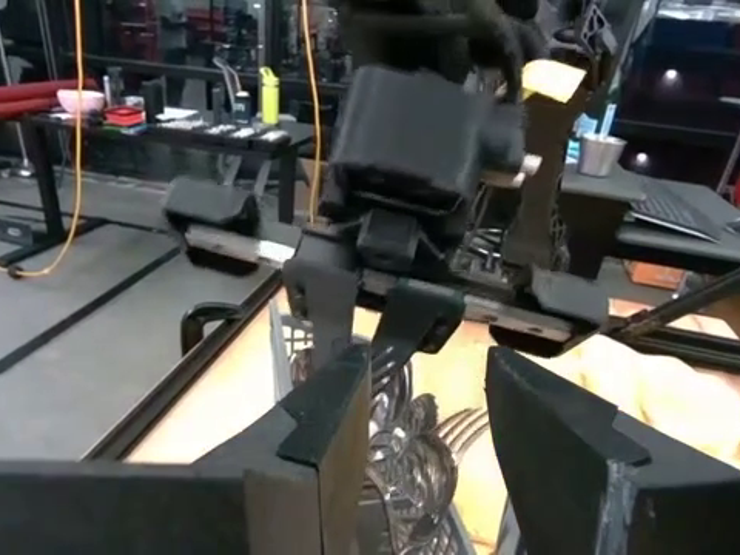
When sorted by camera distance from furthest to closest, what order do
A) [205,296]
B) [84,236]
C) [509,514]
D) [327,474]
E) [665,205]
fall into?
[84,236] > [205,296] > [665,205] > [509,514] > [327,474]

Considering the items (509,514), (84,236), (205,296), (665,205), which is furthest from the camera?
(84,236)

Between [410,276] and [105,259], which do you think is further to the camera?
[105,259]

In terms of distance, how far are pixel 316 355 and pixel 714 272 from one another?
105.5 centimetres

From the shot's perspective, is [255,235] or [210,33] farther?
[210,33]

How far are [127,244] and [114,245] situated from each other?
2.78 inches

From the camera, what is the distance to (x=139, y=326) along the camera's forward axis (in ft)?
7.56

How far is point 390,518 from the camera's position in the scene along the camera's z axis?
222 millimetres

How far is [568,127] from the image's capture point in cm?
52.5

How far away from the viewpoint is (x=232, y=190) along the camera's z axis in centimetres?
20.0

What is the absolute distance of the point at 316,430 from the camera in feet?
0.22

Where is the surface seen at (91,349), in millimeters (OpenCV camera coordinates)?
(-1189, 306, 2114)

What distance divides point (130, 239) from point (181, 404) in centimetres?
298.4

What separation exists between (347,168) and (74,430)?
191.7 cm

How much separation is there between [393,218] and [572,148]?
1.02 m

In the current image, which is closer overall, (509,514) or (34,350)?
(509,514)

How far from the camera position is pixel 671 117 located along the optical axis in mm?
3172

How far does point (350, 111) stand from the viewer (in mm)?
162

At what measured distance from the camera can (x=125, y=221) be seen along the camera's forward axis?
3385 mm

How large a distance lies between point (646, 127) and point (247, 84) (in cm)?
251.0

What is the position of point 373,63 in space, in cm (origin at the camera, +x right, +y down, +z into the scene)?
(0.2, -8.9, 20.8)

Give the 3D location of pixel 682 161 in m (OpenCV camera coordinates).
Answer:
(2.005, -0.748, 3.189)

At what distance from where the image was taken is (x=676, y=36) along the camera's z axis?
3029 mm
